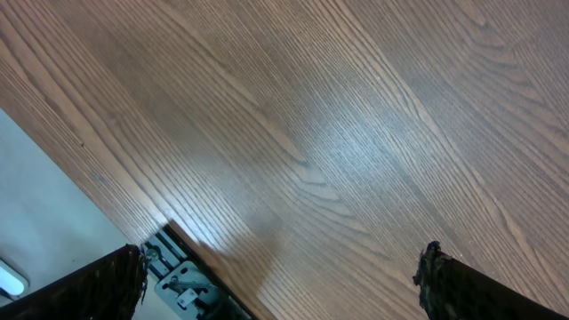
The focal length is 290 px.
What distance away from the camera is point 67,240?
412 mm

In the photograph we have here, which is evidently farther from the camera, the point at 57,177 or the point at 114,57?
the point at 57,177

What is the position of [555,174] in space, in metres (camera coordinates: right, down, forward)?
(0.363, 0.019, 0.384)

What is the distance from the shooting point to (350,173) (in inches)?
15.29

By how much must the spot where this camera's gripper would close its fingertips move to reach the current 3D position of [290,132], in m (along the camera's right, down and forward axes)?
(0.007, -0.070, 0.286)

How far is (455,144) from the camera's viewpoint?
0.380m

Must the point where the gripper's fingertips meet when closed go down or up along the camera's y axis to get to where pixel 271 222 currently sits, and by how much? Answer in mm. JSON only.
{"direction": "down", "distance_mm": 52}

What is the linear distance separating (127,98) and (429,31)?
0.398 m

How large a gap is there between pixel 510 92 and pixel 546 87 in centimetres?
4.5

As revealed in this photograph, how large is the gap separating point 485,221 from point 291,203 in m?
0.271

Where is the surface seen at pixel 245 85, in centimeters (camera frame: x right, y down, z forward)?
(-5.1, -9.7, 37.3)

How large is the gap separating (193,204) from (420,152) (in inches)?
12.39

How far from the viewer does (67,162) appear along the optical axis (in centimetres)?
39.1

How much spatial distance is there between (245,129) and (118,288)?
1.014ft

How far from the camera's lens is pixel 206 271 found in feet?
1.269

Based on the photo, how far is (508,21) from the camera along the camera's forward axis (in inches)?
14.05

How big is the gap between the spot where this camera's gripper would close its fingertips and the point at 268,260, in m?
0.333

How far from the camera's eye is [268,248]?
1.334 feet

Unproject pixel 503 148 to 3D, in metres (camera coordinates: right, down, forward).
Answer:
(0.290, -0.016, 0.380)

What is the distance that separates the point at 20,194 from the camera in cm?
40.3

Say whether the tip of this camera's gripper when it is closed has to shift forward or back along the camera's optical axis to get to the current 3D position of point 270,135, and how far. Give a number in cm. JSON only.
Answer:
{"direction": "forward", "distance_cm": 28.7}

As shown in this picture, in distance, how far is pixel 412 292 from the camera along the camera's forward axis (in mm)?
414

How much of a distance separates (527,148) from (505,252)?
14.8cm

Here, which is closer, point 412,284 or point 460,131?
point 460,131
